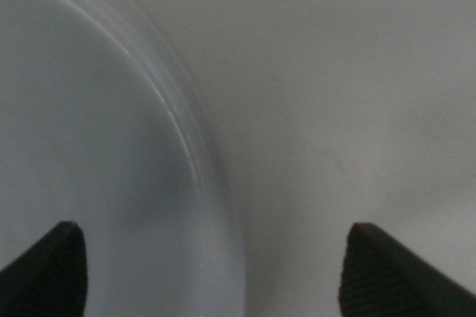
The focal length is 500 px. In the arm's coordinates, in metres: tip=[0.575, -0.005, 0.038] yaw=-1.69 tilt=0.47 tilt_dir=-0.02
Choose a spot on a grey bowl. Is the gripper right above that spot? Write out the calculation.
Grey bowl: at (0, 147)
Where the gripper would land: (211, 253)
Error right in the picture ≈ -0.058 m
Error up in the picture ≈ 0.028 m
Picture right, in the arm's axes = (cos(yaw), sin(yaw)) = (cos(-1.69), sin(-1.69)) = (-0.119, -0.993)
Picture up, in the arm's axes = (-sin(yaw), cos(yaw)) = (0.993, -0.119)
Move = error right × picture right + error up × picture up = -0.058 × (-0.119, -0.993) + 0.028 × (0.993, -0.119) = (0.035, 0.054) m
Goal = tip + move = (0.575, -0.005) + (0.035, 0.054) = (0.610, 0.049) m
Length of the move = √(0.035² + 0.054²) = 0.064 m
Lined up (within 0.02 m)? 0.064 ≥ 0.02, so no
